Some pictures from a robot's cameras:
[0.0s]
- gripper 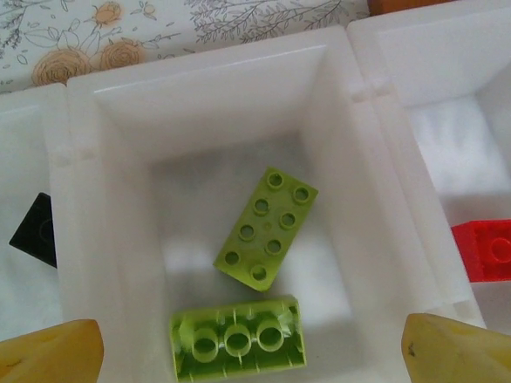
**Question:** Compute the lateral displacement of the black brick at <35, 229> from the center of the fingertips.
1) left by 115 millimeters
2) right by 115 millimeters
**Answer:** 1

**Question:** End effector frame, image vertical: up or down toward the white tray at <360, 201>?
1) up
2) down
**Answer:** 1

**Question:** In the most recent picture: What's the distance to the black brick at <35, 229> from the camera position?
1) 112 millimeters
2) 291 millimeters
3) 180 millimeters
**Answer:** 3

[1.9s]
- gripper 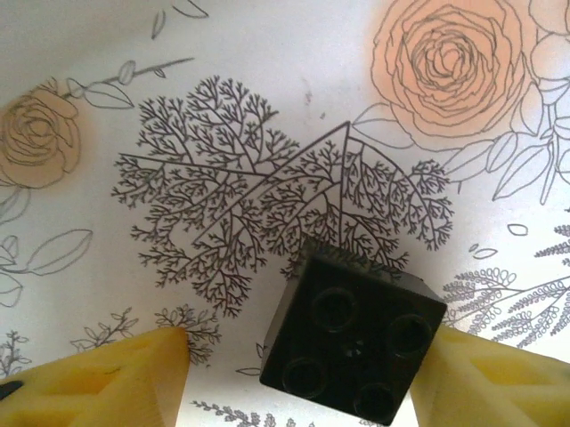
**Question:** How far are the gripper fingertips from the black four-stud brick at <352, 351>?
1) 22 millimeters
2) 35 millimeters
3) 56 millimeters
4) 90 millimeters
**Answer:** 1

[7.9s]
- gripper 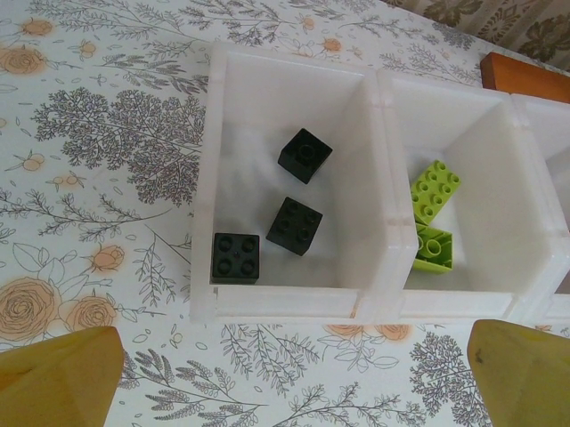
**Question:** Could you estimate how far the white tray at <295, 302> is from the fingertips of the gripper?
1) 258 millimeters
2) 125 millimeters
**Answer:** 2

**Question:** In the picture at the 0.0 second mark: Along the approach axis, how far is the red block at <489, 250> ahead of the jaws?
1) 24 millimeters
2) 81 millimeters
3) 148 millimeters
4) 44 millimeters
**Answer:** 2

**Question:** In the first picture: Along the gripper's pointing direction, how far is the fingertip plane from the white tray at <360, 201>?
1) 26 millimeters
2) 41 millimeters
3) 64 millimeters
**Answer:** 3

